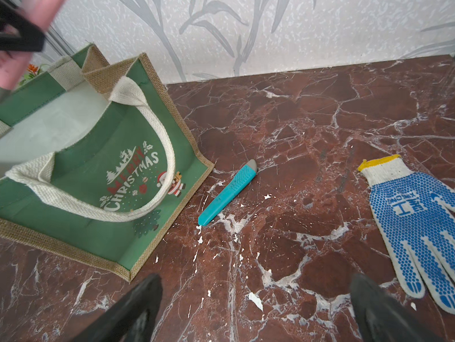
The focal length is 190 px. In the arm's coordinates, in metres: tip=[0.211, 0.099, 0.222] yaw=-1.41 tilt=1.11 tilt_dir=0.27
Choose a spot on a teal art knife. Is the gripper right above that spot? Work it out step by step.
Teal art knife: pixel (246, 173)
Where the gripper would land: (288, 308)
Error right in the image ≈ -0.061 m
Error up in the image ≈ 0.210 m
Image right, in the arm's axes = (cos(yaw), sin(yaw)) = (cos(-1.41), sin(-1.41)) = (0.160, -0.987)
Image up, in the arm's axes = (-sin(yaw), cos(yaw)) = (0.987, 0.160)
Move = error right × image right + error up × image up = -0.061 × (0.160, -0.987) + 0.210 × (0.987, 0.160) = (0.198, 0.094) m
Target = tip + move = (0.211, 0.099) + (0.198, 0.094) = (0.409, 0.193) m
Distance to move = √(0.198² + 0.094²) = 0.219 m
Lined up (within 0.02 m)? 0.219 ≥ 0.02, so no
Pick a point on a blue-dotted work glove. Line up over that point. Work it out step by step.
Blue-dotted work glove: pixel (434, 250)
Where the gripper would land: (288, 308)
Error right in the image ≈ 0.208 m
Error up in the image ≈ 0.062 m
Image right, in the arm's axes = (cos(yaw), sin(yaw)) = (cos(-1.41), sin(-1.41)) = (0.160, -0.987)
Image up, in the arm's axes = (-sin(yaw), cos(yaw)) = (0.987, 0.160)
Move = error right × image right + error up × image up = 0.208 × (0.160, -0.987) + 0.062 × (0.987, 0.160) = (0.094, -0.195) m
Target = tip + move = (0.211, 0.099) + (0.094, -0.195) = (0.305, -0.096) m
Distance to move = √(0.094² + (-0.195)²) = 0.216 m
Lined up already (within 0.02 m)? 0.216 ≥ 0.02, so no
